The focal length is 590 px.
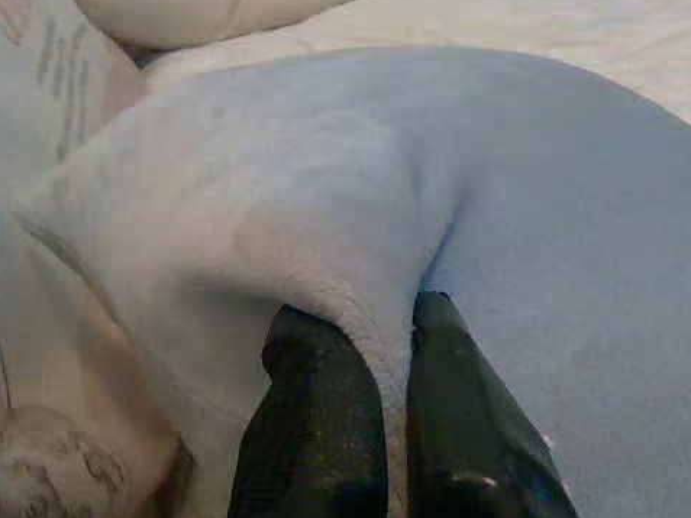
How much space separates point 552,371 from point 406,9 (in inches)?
38.55

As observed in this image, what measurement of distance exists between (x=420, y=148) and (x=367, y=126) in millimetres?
12

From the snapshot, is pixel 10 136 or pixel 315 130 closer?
pixel 315 130

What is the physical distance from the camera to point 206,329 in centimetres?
11.6

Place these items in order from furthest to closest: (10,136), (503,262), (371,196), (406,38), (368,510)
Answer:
1. (406,38)
2. (10,136)
3. (503,262)
4. (371,196)
5. (368,510)

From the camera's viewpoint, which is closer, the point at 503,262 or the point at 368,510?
the point at 368,510

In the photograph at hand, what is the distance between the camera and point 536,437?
6.7 centimetres

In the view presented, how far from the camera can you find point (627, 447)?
0.309 ft

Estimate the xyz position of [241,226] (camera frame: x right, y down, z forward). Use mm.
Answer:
(-17, -5, 95)

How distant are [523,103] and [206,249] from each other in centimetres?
10.2

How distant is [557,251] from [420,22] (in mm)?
872

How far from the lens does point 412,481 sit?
2.60 inches

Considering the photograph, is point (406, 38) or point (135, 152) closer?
point (135, 152)

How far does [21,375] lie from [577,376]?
24.8cm

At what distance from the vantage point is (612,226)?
13.6 cm

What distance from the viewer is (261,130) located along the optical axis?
0.451ft

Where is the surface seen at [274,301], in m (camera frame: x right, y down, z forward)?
(-0.010, 0.006, 0.086)

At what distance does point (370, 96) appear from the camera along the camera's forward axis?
144 millimetres

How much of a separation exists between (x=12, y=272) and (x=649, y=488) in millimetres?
301

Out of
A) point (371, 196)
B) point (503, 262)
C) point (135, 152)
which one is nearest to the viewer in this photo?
point (371, 196)

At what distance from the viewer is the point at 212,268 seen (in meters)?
0.100

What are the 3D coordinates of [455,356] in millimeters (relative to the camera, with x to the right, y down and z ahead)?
(13, 12, 72)

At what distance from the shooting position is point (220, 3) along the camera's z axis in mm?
993
